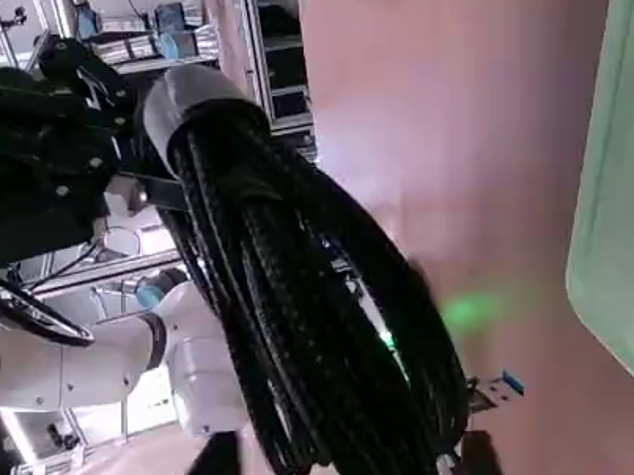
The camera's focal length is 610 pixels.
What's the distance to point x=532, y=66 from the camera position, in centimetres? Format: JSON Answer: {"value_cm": 49.9}
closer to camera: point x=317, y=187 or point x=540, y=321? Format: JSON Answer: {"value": "point x=317, y=187"}
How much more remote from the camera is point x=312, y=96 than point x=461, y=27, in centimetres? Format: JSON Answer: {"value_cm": 80.6}
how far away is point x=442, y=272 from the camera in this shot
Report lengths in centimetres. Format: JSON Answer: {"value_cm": 82.9}
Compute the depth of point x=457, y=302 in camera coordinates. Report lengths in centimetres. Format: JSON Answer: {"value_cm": 80.2}
